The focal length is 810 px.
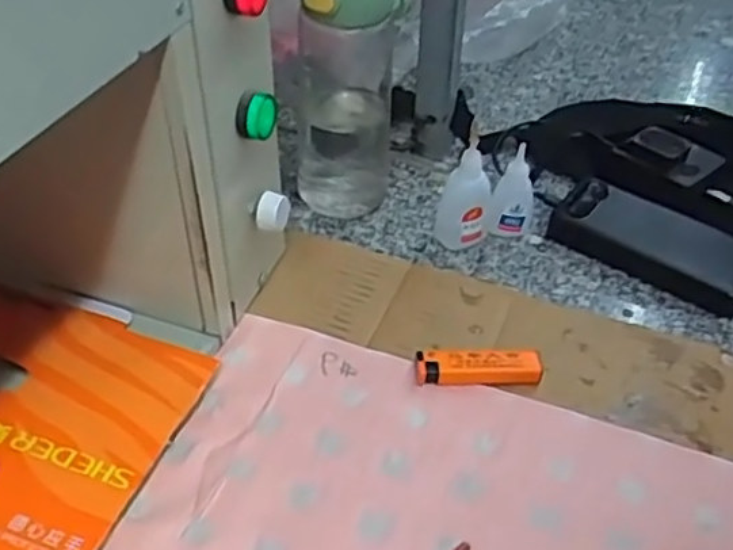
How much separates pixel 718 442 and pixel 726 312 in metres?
0.12

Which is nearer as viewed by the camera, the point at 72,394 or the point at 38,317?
the point at 72,394

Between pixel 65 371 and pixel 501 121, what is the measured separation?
48.1 cm

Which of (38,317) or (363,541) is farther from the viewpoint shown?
(38,317)

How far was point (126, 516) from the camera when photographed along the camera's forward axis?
445 mm

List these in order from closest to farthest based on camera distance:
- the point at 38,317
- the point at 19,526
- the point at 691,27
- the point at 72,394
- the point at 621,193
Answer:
1. the point at 19,526
2. the point at 72,394
3. the point at 38,317
4. the point at 621,193
5. the point at 691,27

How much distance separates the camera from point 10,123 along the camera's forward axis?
1.011 ft

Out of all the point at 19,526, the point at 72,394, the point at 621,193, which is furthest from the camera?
the point at 621,193

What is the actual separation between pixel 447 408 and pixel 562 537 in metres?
0.11

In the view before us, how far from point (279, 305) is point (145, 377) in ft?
0.37

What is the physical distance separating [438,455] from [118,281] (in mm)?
244

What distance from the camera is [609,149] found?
0.68m

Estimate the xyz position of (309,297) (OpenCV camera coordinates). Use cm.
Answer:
(-4.1, 1.6, 58.0)

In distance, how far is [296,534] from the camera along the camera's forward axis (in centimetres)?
43.9

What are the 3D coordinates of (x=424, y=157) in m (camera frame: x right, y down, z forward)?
(0.053, -0.107, 0.738)

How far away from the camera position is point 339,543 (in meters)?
0.43

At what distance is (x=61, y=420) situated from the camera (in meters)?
0.47

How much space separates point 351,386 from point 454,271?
14.3cm

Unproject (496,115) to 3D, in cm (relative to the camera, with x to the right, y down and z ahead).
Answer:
(12.9, -15.8, 79.8)

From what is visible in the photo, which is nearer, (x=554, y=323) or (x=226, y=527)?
(x=226, y=527)

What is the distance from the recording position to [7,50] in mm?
300

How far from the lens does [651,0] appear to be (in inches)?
38.68

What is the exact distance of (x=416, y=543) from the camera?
436mm
